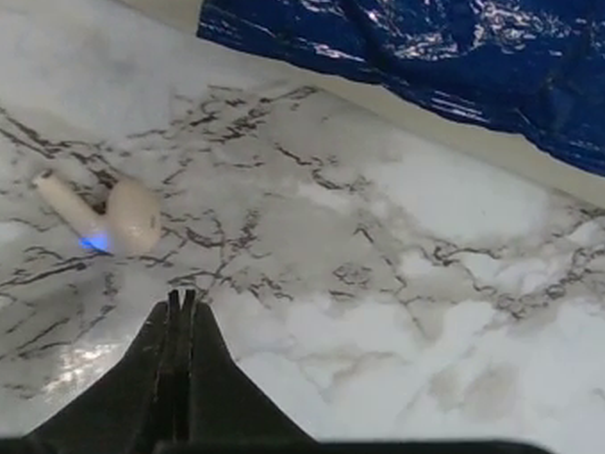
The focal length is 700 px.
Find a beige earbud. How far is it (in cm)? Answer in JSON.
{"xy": [125, 231], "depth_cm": 16.2}
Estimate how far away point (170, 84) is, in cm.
17.7
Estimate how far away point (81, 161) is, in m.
0.169
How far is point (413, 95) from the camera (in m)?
0.156
